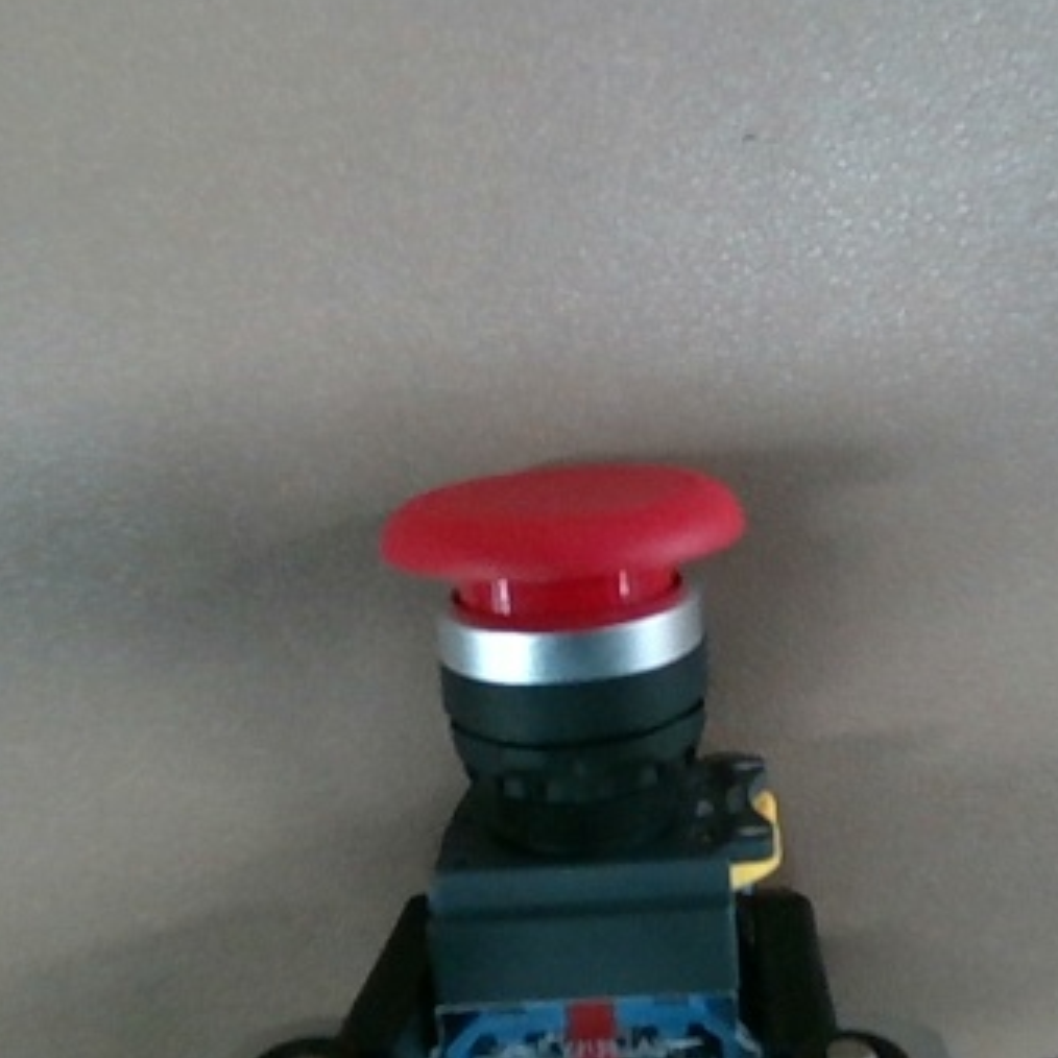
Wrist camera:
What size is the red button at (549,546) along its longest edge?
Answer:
Around 37 mm.
